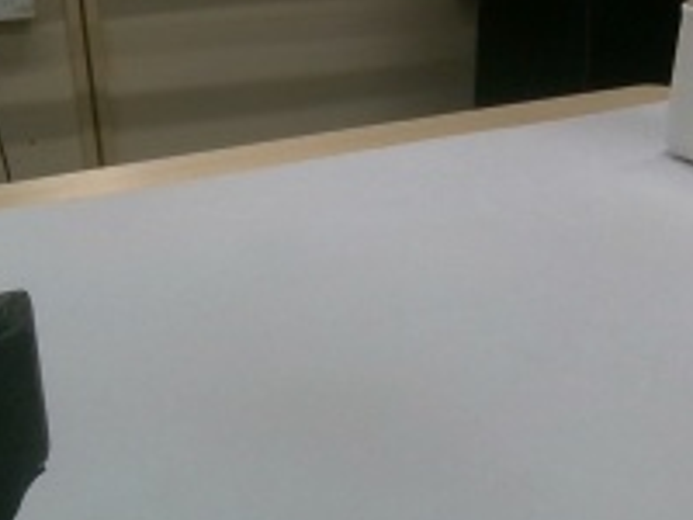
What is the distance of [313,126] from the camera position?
5.858 feet

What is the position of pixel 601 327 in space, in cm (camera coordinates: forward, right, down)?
(31.4, 10.5, 2.8)

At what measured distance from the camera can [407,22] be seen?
1.801 metres

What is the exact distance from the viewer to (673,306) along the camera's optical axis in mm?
331

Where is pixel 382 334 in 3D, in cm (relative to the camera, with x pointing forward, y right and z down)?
(30.5, 1.4, 3.0)

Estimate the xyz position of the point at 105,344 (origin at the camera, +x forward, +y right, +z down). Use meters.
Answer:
(0.290, -0.094, 0.033)

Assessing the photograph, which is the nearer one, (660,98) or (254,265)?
(254,265)

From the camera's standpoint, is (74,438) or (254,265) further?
(254,265)

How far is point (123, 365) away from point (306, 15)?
4.884 ft

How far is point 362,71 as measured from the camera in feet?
5.881

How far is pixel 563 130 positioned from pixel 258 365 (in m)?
0.349

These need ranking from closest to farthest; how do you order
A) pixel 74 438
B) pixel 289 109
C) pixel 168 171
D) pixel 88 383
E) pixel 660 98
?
pixel 74 438 → pixel 88 383 → pixel 168 171 → pixel 660 98 → pixel 289 109

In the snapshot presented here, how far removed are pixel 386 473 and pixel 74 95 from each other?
138.3 centimetres

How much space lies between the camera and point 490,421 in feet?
0.849

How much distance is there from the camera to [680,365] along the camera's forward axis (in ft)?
0.959

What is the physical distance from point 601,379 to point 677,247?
0.134 metres

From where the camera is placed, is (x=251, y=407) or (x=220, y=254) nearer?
(x=251, y=407)

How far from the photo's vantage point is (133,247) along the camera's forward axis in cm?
36.0

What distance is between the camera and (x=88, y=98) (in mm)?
1465

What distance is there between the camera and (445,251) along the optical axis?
14.65 inches

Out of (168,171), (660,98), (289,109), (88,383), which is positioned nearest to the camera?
(88,383)

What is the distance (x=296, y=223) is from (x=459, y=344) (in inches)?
5.08

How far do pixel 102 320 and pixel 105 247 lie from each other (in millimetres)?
64
